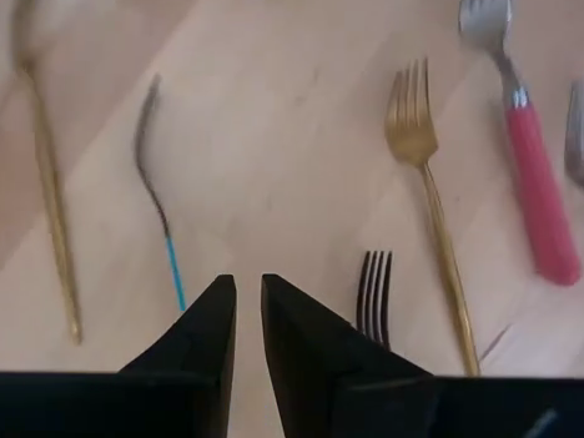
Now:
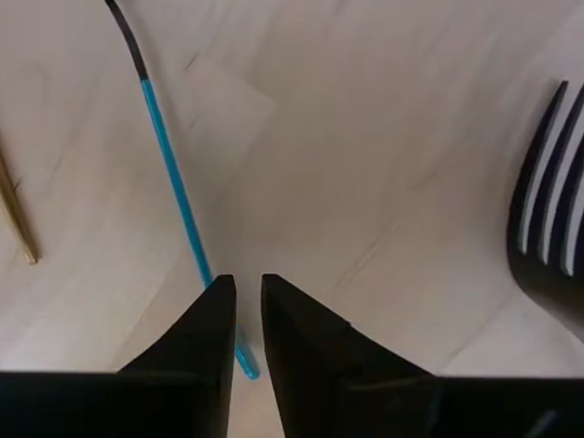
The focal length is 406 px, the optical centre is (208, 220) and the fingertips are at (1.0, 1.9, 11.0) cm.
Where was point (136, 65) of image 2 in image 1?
[164, 230]
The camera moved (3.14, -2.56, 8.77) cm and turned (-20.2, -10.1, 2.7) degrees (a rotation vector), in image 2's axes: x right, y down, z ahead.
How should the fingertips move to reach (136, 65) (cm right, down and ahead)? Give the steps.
In image 1: (164, 230)
Lens distortion: small
Corrected for the turn = (164, 230) rotated by (20.2, 10.1, -2.7) degrees = (233, 82)
Parallax in x = 233 - 136 = 97 px
Pixels from centre = 233 - 208 = 25 px
Depth = (focal length * move right - pixels from centre * move ahead) / parallax = (406 * 3.14 - 25 * 8.77) / 97 = (1274.84 - 219.25) / 97 = 1055.59 / 97 = 10.9 cm
Right of the camera = (x - centre x) * depth / focal length = (136 - 208) * 10.9 / 406 = -1.9 cm
Down from the camera = (y - centre y) * depth / focal length = (65 - 220) * 10.9 / 406 = -4.2 cm
Offset = (right, down, depth) - fingertips = (-1.9, -4.2, 10.9) - (1.0, 1.9, 11.0) = (-2.9, -6.1, -0.1) cm
Would closing now pinch that exact spot? no
